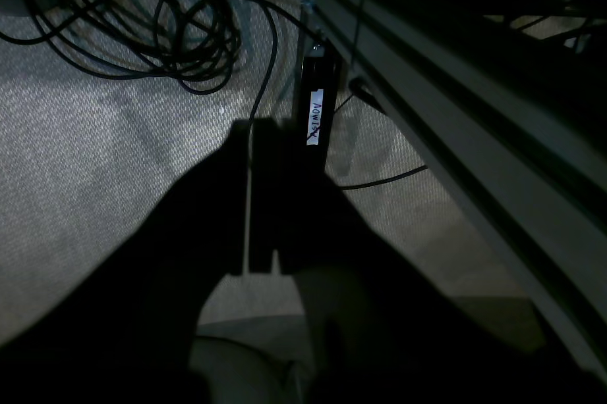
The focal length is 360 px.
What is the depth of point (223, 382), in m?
1.014
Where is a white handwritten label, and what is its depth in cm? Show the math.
Position in the image: (314, 115)
Edge pixels: (312, 144), (317, 89)
Size in the image = sqrt((317 - 312)^2 + (144 - 89)^2) = 55 px
Actual size: about 9.8 cm
Distance from the camera = focal length * actual size / size in the image = 360 * 9.8 / 55 = 64.1 cm
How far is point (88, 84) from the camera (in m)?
0.592
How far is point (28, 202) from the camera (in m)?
0.724
